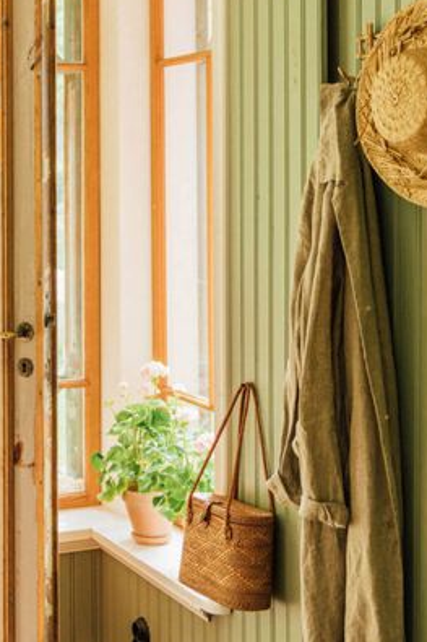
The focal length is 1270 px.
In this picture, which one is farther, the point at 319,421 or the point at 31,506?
the point at 31,506

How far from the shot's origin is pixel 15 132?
3116 mm

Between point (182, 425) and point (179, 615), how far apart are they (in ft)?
1.79

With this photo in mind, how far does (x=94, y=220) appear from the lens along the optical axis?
159 inches

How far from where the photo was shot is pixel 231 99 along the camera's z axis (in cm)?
309

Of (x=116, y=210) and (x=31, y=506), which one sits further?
(x=116, y=210)

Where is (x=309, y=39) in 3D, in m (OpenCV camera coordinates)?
(0.21, -0.61, 2.74)

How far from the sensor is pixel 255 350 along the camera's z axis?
303cm

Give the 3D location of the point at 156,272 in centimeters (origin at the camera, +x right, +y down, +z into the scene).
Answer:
(-18, -15, 397)

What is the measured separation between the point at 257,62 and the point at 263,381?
2.45ft

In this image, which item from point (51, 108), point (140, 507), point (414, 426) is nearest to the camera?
point (414, 426)

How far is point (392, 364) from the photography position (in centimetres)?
250

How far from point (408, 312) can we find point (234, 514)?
722mm

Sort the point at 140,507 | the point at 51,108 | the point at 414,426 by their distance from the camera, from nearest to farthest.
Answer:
the point at 414,426, the point at 51,108, the point at 140,507

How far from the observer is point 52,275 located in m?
3.15

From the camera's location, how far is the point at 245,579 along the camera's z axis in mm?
2913

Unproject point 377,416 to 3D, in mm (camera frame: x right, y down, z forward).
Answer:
(317, 185, 2469)

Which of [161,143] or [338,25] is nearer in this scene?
[338,25]

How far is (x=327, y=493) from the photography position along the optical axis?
253cm

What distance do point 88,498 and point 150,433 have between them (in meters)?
0.57

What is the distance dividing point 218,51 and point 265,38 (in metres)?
0.21

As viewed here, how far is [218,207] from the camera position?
3.15 metres

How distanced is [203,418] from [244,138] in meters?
1.04
